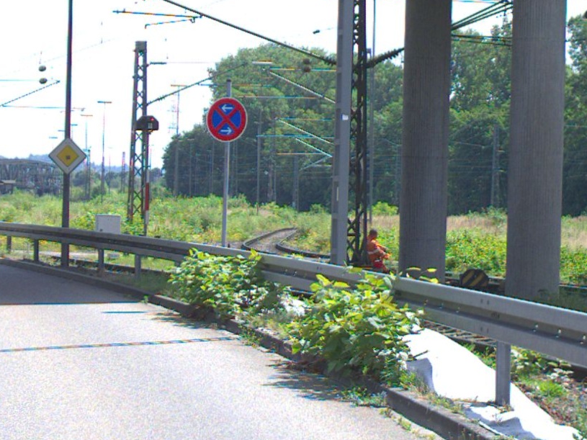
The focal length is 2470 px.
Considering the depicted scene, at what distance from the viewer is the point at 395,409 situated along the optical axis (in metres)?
17.3

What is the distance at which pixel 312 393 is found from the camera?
61.4 feet

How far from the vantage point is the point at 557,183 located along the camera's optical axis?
45766 mm

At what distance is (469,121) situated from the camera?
5289cm

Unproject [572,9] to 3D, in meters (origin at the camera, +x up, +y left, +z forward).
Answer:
(3.86, -5.15, 45.74)

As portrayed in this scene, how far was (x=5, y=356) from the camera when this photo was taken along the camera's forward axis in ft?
74.8

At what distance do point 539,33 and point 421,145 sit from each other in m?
7.32

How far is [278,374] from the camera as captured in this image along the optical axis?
67.8ft

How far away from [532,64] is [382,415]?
97.3 ft

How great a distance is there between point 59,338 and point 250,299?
3522mm

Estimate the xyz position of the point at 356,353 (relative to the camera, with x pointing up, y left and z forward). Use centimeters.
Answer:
(-108, -52, 2015)

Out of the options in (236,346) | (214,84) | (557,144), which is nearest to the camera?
(236,346)

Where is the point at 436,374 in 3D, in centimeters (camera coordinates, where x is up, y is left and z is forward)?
(-113, -105, 1813)

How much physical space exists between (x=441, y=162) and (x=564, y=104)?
23.5 ft

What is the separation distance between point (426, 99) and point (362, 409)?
3576cm

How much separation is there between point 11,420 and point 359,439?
2.61 m

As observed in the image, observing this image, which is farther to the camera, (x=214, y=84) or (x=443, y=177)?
(x=443, y=177)

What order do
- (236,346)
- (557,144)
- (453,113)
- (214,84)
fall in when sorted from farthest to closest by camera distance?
(453,113) > (557,144) > (214,84) > (236,346)

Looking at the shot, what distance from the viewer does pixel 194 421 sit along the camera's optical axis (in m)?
16.5

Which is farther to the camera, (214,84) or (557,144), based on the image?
(557,144)

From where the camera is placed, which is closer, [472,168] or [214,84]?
[214,84]

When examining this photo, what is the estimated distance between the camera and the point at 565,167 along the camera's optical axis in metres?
45.8

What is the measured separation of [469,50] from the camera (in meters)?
52.8
